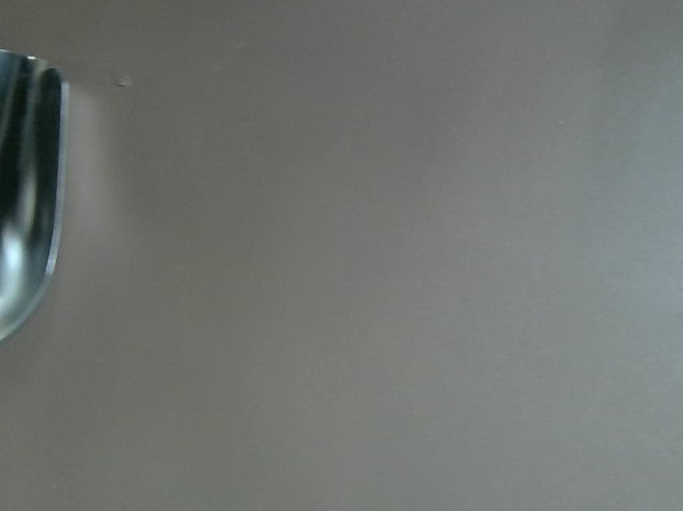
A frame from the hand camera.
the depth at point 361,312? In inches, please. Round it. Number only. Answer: 12
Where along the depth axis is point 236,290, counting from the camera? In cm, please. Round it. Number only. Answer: 31
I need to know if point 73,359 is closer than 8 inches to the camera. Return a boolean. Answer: False
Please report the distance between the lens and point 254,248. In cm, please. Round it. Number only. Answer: 31
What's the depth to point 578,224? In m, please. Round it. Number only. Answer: 0.32
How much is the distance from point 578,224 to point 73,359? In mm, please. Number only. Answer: 265
